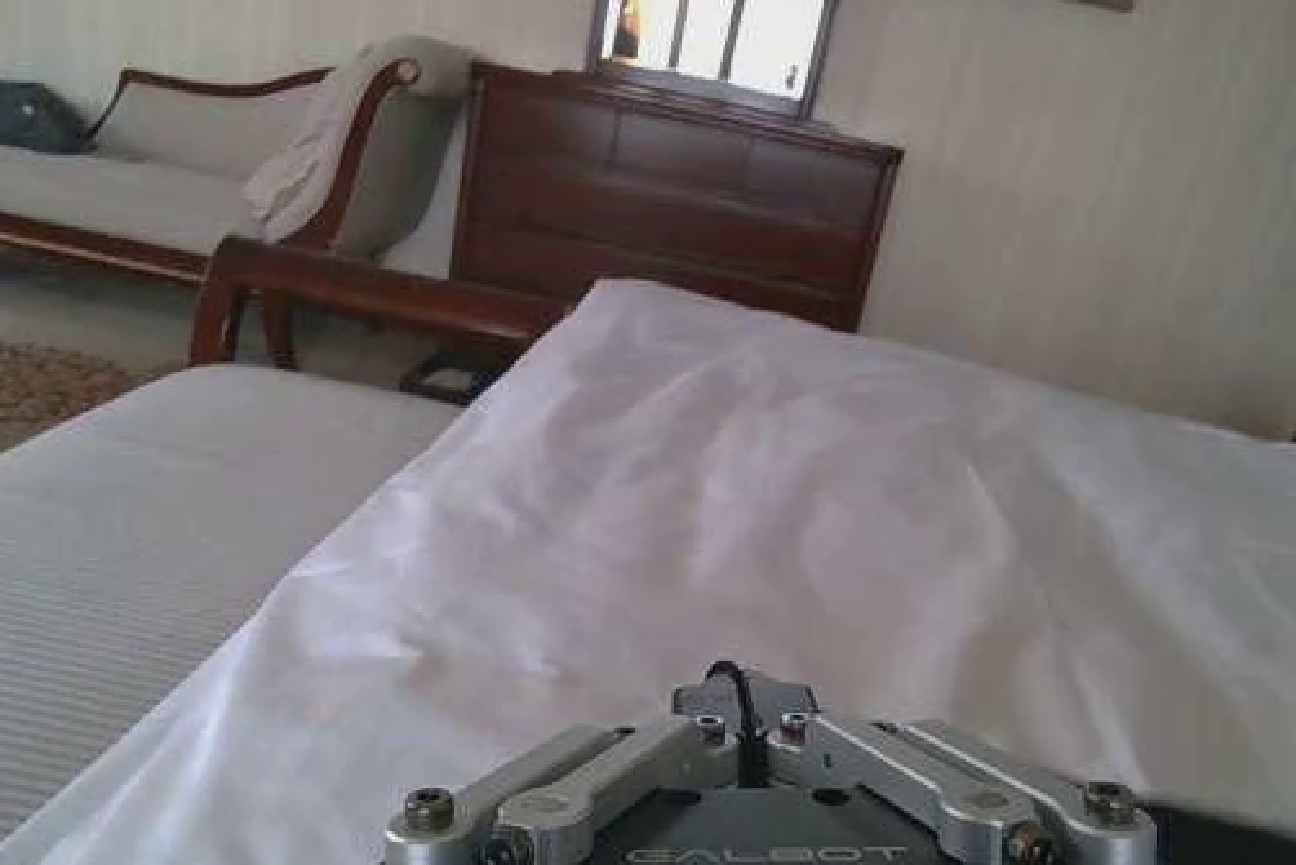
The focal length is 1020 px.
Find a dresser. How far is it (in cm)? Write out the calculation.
Location: (600, 176)
Edges: (466, 167), (875, 244)
Size in pixels = √((875 − 466)² + (244 − 167)²) = 416 px
Real size ≈ 112.6 cm
Distance from the camera = focal length × real size / size in pixels = 1020 × 112.6 / 416 = 276.1 cm
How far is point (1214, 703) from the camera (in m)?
0.56
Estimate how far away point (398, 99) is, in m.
2.53
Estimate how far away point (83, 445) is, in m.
0.99
